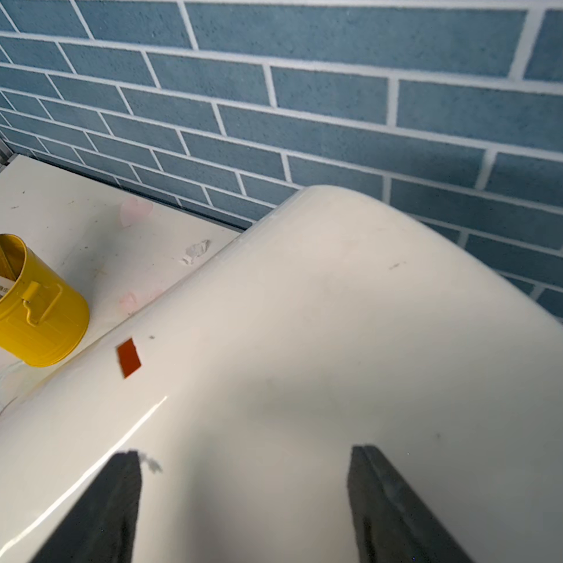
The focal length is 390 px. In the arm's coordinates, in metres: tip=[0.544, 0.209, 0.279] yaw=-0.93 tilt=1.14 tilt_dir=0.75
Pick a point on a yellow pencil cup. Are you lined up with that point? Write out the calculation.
Yellow pencil cup: pixel (34, 315)
Going straight down, the gripper lands at: (249, 476)
Error right in the picture ≈ -0.248 m
Error up in the picture ≈ 0.165 m
Picture right, in the arm's axes = (cos(yaw), sin(yaw)) = (cos(-0.93), sin(-0.93)) = (0.598, -0.802)
Picture up, in the arm's axes = (-sin(yaw), cos(yaw)) = (0.802, 0.598)
Move = error right * picture right + error up * picture up = -0.248 * (0.598, -0.802) + 0.165 * (0.802, 0.598) = (-0.016, 0.298) m
New position = tip + move = (0.544, 0.209) + (-0.016, 0.298) = (0.528, 0.507) m
Distance to move = sqrt((-0.016)^2 + 0.298^2) = 0.298 m
Lined up (within 0.02 m)? 0.298 >= 0.02, so no
